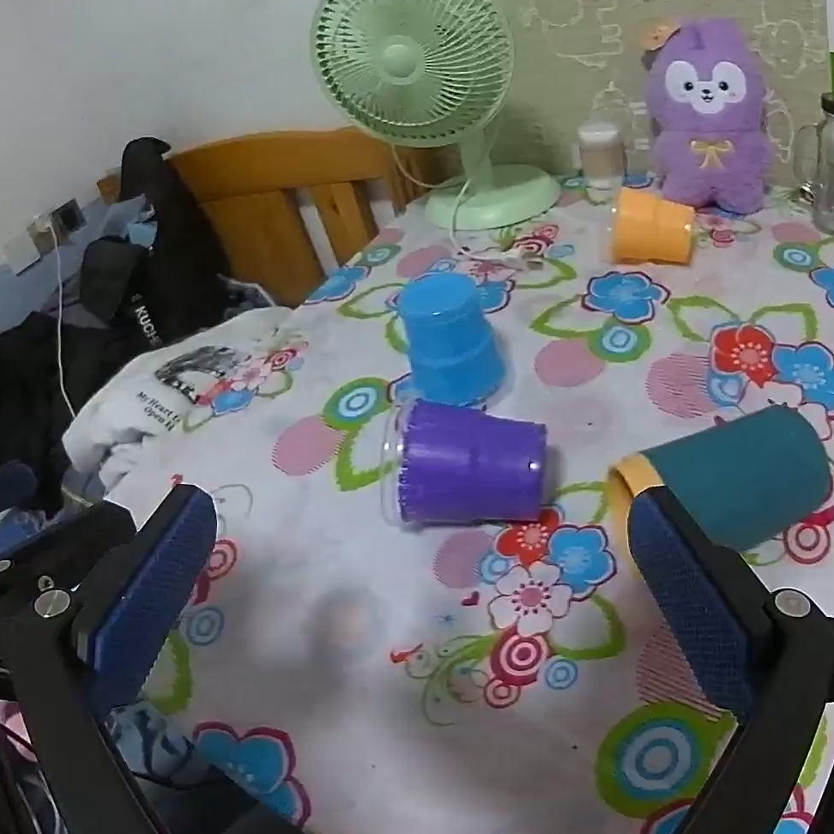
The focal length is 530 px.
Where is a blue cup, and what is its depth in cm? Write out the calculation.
Location: (450, 342)
Endpoints: (408, 347), (492, 330)
Size in the image = √((492 − 408)² + (347 − 330)²) = 86 px
True size ≈ 5.7 cm
Depth = focal length × true size / size in the image = 530 × 5.7 / 86 = 35.1 cm
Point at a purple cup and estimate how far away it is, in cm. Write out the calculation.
Location: (469, 467)
Endpoints: (399, 461), (544, 466)
Size in the image = √((544 − 399)² + (466 − 461)²) = 145 px
True size ≈ 7.2 cm
Depth = focal length × true size / size in the image = 530 × 7.2 / 145 = 26.3 cm
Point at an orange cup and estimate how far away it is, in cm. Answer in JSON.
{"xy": [650, 226], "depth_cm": 42.1}
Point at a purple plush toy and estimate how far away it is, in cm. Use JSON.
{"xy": [704, 91], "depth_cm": 45.4}
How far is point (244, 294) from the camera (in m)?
1.101
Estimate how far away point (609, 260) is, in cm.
47.9
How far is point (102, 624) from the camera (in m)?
0.063
